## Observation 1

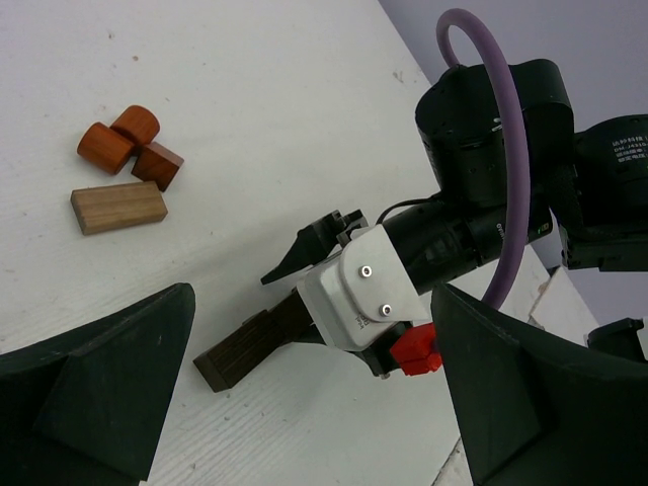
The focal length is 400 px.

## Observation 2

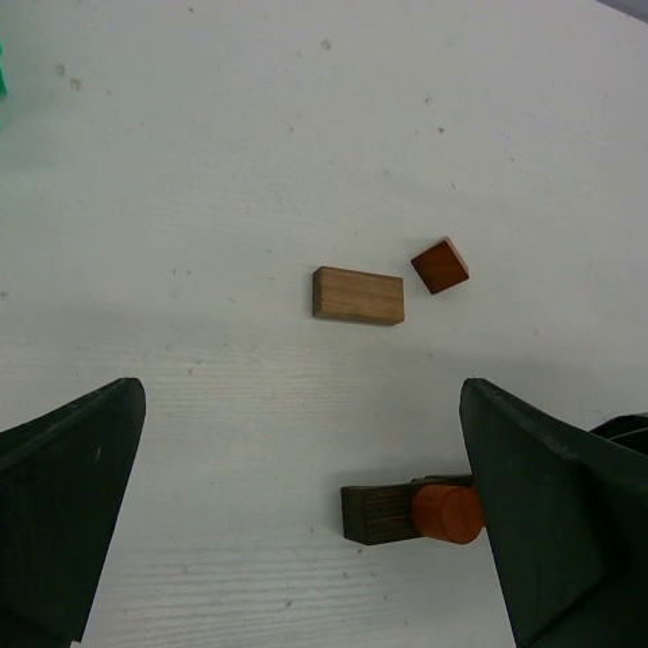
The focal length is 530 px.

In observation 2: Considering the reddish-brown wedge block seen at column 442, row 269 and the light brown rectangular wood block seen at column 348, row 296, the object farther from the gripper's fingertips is the reddish-brown wedge block.
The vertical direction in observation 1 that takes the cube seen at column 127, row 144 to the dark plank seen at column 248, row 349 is down.
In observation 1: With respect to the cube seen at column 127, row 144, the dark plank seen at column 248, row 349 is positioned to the right in the frame.
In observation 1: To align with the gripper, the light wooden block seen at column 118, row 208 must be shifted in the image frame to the right.
